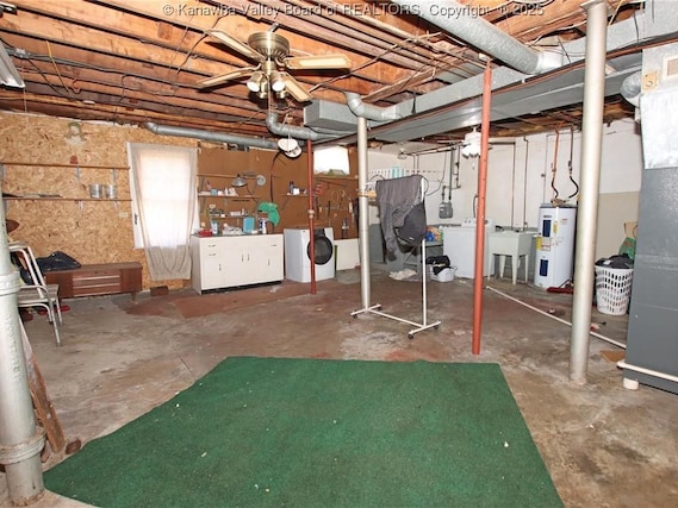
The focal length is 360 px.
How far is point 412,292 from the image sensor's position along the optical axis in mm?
5416

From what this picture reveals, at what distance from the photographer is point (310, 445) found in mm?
1971

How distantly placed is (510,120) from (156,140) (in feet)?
18.0

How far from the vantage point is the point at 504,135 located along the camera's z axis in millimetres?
6171

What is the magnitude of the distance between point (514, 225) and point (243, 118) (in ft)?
16.7

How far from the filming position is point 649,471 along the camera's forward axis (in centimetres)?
169

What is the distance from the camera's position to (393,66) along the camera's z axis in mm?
3480

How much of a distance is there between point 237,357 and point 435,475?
203 cm

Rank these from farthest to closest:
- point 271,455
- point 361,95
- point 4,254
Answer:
point 361,95 → point 271,455 → point 4,254

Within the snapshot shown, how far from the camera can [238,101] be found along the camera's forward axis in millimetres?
4463

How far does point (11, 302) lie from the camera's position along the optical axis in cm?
153

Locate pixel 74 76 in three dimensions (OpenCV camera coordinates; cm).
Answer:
(-263, -177, 364)

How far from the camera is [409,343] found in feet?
11.1

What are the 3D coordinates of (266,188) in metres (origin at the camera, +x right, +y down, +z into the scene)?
(-1.37, -1.24, 6.79)

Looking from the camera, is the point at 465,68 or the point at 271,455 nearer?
the point at 271,455

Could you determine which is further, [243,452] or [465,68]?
[465,68]

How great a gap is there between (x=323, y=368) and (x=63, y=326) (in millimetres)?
3242

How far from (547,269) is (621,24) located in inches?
149

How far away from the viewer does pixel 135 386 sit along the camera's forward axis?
2744mm

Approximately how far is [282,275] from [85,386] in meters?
3.82

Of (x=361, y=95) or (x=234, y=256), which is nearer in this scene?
(x=361, y=95)

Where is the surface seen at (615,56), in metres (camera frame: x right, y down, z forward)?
(1.89, -1.35, 2.36)

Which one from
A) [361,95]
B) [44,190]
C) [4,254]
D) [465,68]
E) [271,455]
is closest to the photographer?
[4,254]
